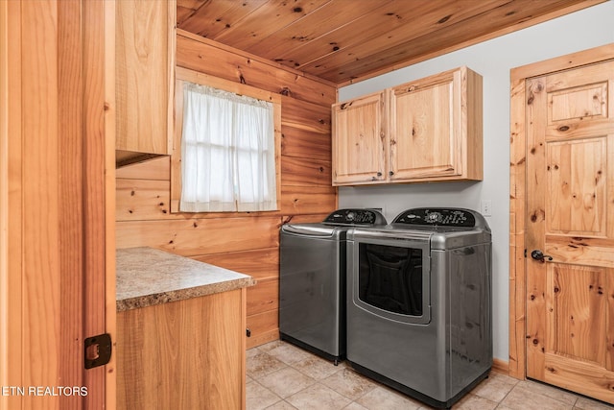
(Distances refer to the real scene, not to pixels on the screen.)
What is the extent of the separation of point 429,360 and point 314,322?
3.17ft

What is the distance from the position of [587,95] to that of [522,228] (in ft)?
2.93

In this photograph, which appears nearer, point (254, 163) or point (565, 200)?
point (565, 200)

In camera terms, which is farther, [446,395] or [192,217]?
[192,217]

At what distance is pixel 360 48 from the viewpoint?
281 cm

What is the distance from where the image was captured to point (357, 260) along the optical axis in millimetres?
2523

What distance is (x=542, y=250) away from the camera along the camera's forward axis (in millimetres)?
2359

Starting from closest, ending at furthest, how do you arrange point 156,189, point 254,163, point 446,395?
point 446,395
point 156,189
point 254,163

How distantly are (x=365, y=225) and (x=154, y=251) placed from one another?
5.73 feet

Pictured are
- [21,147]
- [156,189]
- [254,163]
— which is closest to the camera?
[21,147]

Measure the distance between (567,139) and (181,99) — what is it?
2.57m

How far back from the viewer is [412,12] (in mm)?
2277

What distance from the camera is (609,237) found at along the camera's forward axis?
2.10 metres

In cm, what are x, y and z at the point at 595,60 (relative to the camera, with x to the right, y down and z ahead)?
(172, -86, 213)

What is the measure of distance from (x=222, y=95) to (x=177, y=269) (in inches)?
65.9

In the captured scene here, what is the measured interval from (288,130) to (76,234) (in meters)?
2.74

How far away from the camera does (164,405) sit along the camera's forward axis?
3.76ft

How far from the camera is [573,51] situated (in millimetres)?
2232

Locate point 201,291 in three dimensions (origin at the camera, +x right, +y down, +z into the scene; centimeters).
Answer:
(-35, 29, 120)

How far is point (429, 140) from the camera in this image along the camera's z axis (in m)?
2.57

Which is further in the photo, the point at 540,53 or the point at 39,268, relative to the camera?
the point at 540,53

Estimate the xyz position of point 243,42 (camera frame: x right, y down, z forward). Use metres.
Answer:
(-0.49, -1.24, 2.73)

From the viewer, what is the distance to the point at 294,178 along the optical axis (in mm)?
3256
